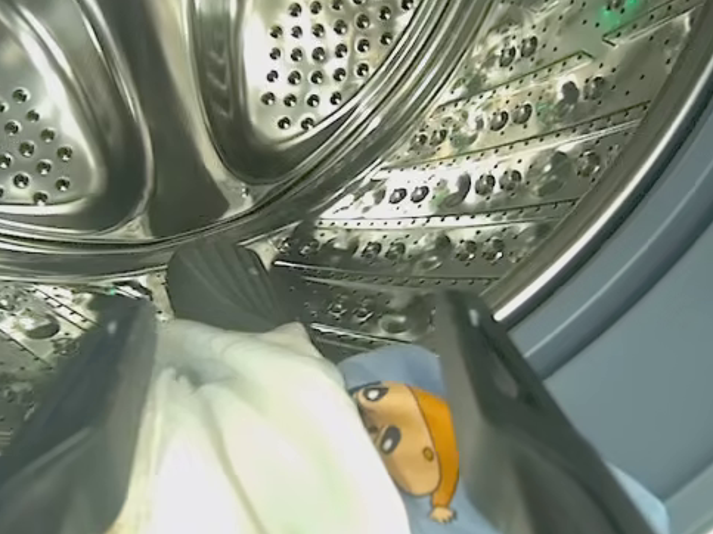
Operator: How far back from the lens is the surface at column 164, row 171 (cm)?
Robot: roughly 44.6 centimetres
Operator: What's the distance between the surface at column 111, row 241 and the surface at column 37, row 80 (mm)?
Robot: roughly 114 millimetres
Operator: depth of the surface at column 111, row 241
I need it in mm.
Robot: roughly 460 millimetres
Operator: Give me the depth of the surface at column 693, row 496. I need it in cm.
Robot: roughly 16.8 centimetres
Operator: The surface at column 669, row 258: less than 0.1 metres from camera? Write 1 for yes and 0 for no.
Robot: 0
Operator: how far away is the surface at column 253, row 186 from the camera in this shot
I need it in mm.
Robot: roughly 468 millimetres
